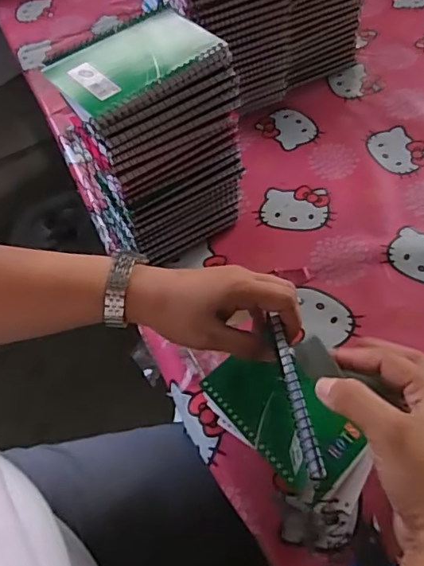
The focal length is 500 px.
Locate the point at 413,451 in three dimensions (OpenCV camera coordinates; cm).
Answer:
(11.2, 8.9, 29.0)

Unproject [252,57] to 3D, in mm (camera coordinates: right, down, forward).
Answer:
(54, -294, 605)

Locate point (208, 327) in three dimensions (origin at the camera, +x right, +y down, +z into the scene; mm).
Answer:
(-1, 29, 382)

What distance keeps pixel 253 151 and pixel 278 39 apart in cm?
15.0

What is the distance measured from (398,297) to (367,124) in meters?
0.268

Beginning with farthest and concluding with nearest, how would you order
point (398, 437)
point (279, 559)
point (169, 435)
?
point (169, 435) → point (279, 559) → point (398, 437)

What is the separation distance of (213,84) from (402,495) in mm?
325

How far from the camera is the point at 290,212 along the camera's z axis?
23.43 inches

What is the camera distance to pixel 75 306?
0.394 metres

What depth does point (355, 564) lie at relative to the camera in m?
0.414

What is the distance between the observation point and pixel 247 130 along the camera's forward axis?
0.676 metres

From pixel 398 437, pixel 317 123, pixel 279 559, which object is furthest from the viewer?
pixel 317 123

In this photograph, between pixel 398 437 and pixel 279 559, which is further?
pixel 279 559

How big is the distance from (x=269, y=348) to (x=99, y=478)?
0.722 feet

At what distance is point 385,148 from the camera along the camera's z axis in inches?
24.91

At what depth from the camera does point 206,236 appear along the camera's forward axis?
0.579 meters

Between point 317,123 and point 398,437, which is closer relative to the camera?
point 398,437

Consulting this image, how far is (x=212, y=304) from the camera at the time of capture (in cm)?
38.0

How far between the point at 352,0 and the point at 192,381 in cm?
53.6

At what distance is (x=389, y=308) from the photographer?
1.707 ft

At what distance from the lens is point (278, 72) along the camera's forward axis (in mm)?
656

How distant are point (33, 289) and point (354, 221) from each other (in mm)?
365
